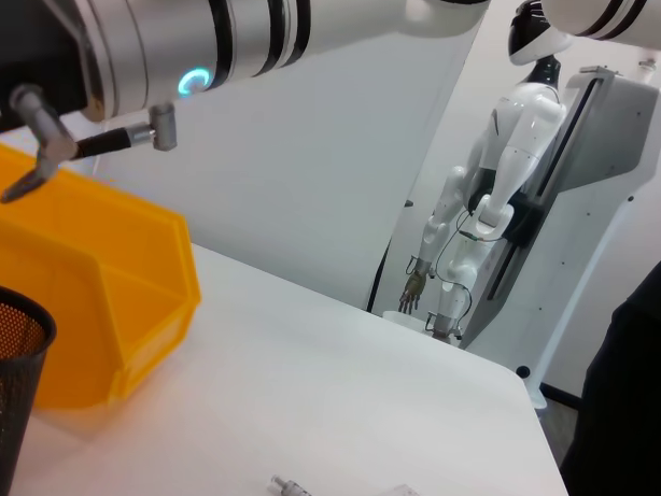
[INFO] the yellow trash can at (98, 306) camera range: 0.40 meters
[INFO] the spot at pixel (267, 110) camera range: 0.84 meters
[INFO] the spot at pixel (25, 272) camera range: 0.40 meters
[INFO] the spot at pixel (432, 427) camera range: 0.61 meters
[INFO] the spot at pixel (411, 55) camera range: 0.81 meters
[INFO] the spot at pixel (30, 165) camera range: 0.52 meters
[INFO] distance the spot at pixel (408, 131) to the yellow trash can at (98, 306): 0.53 meters
